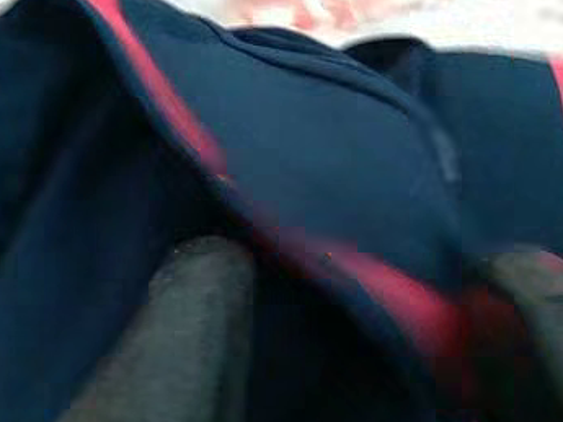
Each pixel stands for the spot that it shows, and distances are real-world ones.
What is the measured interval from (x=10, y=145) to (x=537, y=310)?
12.8 cm

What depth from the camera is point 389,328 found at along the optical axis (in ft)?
0.287

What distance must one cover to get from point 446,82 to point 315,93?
0.147ft

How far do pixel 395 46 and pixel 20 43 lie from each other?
10.7cm

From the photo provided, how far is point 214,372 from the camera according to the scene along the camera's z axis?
6.3cm

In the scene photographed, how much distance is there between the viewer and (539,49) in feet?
0.800

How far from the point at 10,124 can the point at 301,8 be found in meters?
0.144

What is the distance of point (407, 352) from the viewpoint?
0.289 feet

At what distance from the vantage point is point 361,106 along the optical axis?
0.520 ft

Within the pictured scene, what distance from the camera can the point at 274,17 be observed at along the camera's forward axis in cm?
26.5

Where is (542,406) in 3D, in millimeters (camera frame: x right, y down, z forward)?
(26, 20, 64)

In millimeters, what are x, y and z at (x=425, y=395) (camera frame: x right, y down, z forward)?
(20, 25, 89)

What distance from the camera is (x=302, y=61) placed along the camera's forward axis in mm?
168

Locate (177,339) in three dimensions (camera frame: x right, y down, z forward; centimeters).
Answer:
(-1.0, 1.3, 6.6)

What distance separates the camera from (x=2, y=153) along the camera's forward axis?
0.157 metres

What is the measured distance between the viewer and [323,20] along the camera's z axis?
0.858 ft
